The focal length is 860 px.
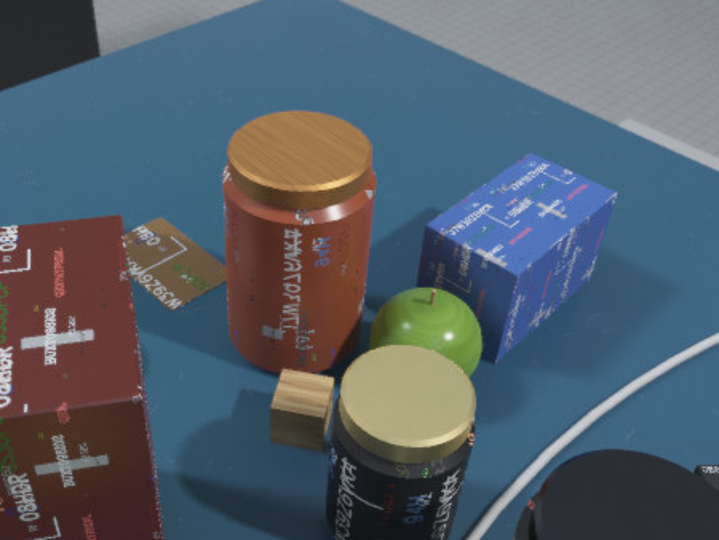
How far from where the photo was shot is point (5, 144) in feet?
2.235

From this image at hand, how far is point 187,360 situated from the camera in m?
0.517

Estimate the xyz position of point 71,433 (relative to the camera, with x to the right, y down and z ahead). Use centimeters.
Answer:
(-9.4, 5.4, 27.6)

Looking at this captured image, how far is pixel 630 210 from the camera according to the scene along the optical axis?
26.37 inches

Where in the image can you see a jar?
(297, 238)

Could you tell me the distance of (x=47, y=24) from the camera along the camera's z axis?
5.890 feet

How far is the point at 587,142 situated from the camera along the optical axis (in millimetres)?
740

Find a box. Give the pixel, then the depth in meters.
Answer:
(59,438), 0.276 meters

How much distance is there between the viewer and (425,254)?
53.0 cm

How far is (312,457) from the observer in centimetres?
47.0

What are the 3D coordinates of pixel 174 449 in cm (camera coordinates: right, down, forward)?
(-10.1, 9.9, 46.6)

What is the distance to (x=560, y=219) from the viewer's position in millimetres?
531

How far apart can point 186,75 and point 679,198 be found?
17.09 inches
